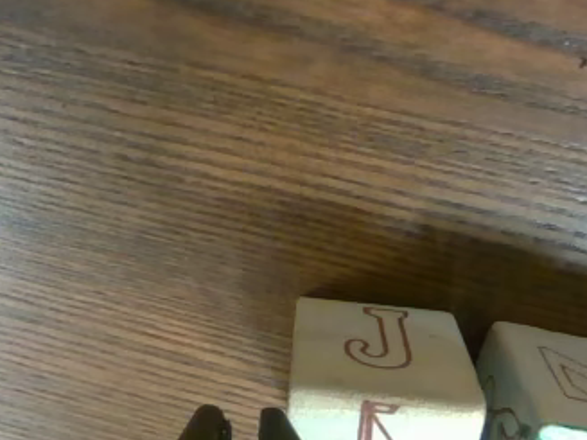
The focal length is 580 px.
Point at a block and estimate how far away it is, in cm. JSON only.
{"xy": [388, 403], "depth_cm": 9.0}
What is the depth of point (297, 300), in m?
0.114
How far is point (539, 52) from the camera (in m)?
0.095
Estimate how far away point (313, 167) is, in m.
0.108
